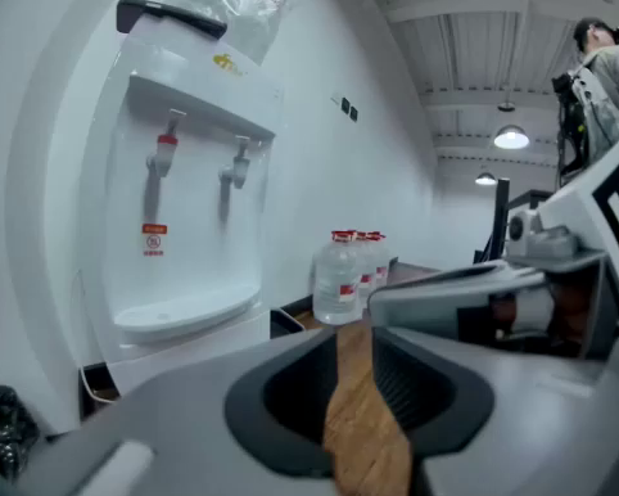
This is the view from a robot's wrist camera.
Prompt: whats closer to the camera the surface at (409, 213) or the surface at (208, 274)
Response: I'd say the surface at (208, 274).

Prompt: whats closer to the camera the surface at (409, 98) or the surface at (180, 346)
Response: I'd say the surface at (180, 346).

Prompt: whats closer to the camera the surface at (488, 195) or the surface at (384, 230)
Response: I'd say the surface at (384, 230).

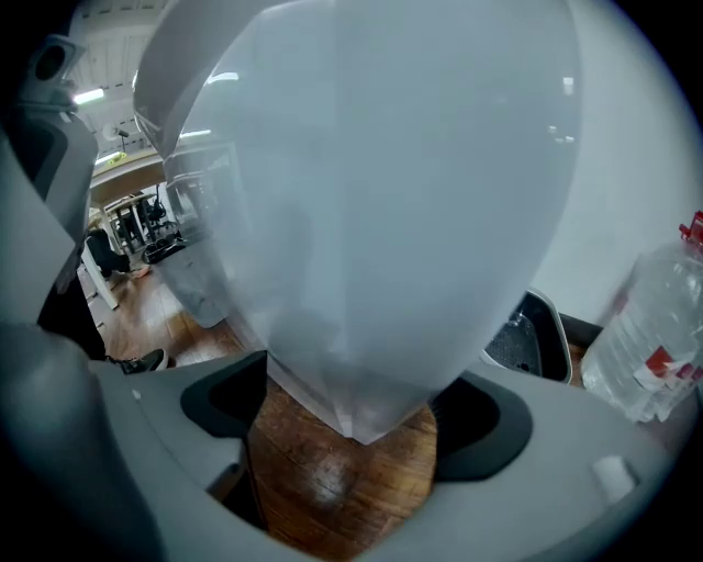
Prompt: whats closer to the camera the surface at (211, 355) or the surface at (272, 395)
Response: I'd say the surface at (272, 395).

